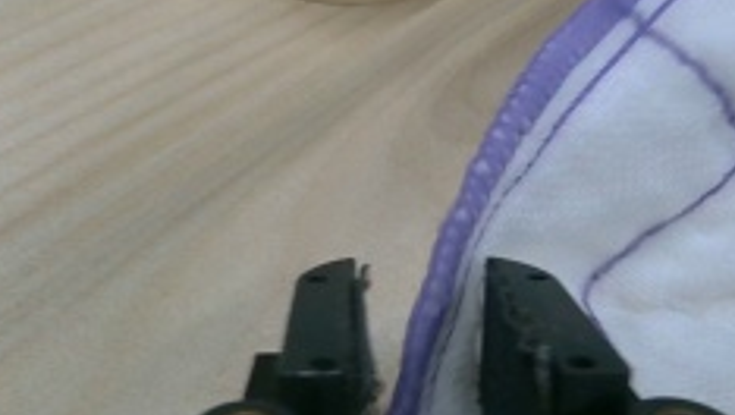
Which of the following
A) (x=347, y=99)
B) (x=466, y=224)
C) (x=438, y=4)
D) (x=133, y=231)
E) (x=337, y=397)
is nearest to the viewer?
(x=337, y=397)

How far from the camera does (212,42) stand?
0.16 m

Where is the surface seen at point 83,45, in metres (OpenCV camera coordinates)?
(-0.063, -0.035, 0.152)

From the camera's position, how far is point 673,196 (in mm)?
110

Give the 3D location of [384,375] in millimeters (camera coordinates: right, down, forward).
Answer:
(2, 24, 94)

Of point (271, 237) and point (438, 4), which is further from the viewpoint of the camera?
point (438, 4)

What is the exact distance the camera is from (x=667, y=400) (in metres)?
0.07

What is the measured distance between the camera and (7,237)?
121mm

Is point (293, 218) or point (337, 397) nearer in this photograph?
point (337, 397)

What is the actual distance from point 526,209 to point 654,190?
23 millimetres

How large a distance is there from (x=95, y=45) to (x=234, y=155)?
4.4 cm

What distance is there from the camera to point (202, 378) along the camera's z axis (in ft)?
0.36

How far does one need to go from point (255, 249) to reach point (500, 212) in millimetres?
48

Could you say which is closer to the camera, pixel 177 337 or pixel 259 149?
pixel 177 337

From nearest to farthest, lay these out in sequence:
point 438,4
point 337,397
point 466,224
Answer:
point 337,397, point 466,224, point 438,4

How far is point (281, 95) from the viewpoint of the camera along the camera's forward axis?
15.0 cm

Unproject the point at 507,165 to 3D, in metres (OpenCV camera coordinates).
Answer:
(0.021, -0.006, 0.102)

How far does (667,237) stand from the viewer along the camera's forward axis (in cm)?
11.1

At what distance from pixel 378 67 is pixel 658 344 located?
8.7 cm

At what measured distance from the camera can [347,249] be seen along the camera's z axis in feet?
0.42

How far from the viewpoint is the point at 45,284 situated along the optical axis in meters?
0.12

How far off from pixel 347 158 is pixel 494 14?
0.06m
